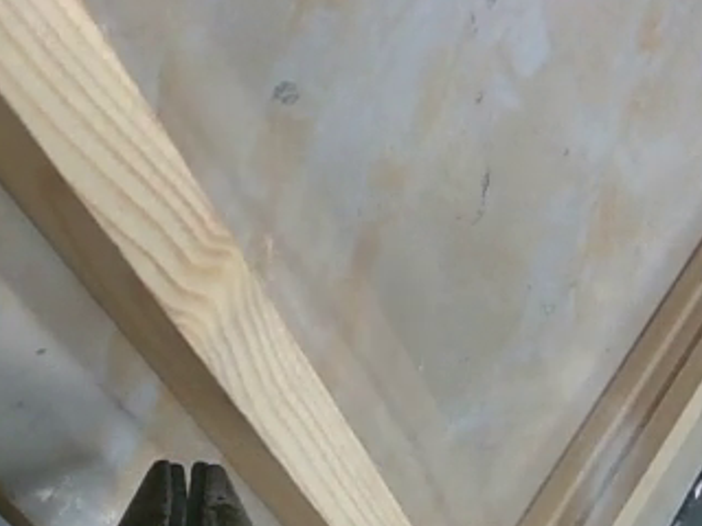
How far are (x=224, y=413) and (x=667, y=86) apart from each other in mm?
178

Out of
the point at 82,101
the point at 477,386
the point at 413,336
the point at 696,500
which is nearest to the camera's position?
the point at 82,101

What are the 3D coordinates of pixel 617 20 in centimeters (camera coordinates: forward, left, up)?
(24.4, -6.1, 5.6)

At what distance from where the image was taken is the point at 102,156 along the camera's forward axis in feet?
0.363

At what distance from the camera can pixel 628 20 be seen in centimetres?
24.8

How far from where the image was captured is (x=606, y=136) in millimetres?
254

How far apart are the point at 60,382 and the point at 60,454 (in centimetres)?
1.2

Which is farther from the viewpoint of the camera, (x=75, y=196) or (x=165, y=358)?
(x=165, y=358)

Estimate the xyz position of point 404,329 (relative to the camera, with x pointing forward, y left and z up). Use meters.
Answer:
(0.207, -0.011, -0.015)

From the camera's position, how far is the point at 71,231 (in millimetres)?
121

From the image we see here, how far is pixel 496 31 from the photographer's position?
205mm

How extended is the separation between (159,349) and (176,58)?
0.043 m

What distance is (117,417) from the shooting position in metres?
0.148

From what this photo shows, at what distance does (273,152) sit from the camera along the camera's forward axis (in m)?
0.162

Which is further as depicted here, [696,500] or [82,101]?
[696,500]

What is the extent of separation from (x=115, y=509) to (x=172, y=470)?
0.023 metres

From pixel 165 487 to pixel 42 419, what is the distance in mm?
24

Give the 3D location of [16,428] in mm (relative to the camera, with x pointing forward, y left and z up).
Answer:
(133, 49, -24)

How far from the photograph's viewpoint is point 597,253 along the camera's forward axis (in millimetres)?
270

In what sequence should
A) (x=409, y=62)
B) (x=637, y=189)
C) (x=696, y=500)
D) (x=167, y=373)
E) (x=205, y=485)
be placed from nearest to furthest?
(x=205, y=485)
(x=167, y=373)
(x=409, y=62)
(x=637, y=189)
(x=696, y=500)

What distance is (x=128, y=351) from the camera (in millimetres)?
147

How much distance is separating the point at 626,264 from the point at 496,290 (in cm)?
6.8
